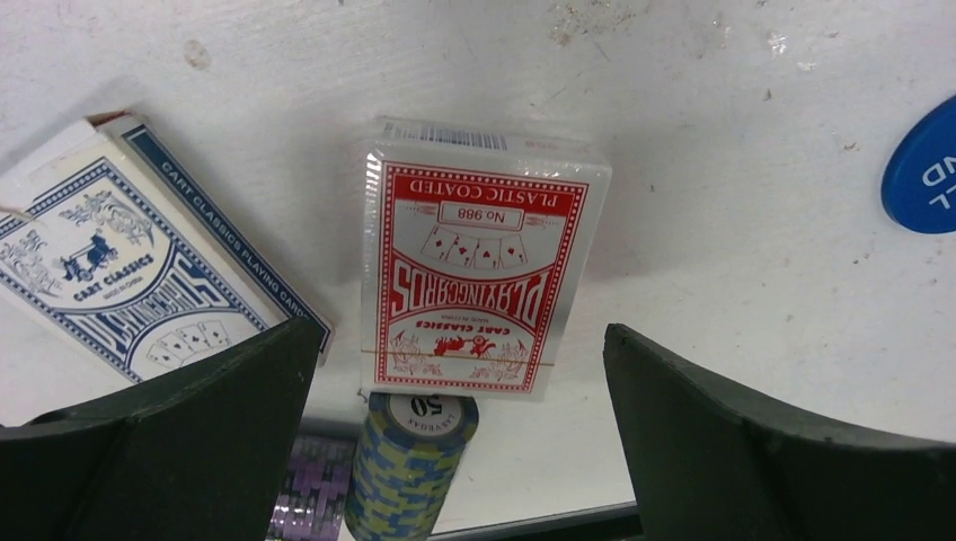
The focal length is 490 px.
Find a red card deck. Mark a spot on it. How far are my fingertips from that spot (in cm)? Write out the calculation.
Where the fingertips would meet: pixel (458, 332), depth ≈ 14.9 cm
Red card deck: pixel (474, 272), depth ≈ 14.4 cm
Ahead = object depth - fingertip depth = 14.4 - 14.9 = -0.5 cm
Right of the fingertips ≈ 0.5 cm
Down from the fingertips ≈ -1.8 cm
Distance = √(ahead² + right² + down²) = √((-0.5)² + 0.5² + (-1.8)²) = 1.9 cm
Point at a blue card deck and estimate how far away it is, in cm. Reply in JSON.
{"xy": [124, 272], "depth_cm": 13.9}
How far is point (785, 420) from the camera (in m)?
0.075
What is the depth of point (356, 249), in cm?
15.9
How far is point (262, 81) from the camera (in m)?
0.130
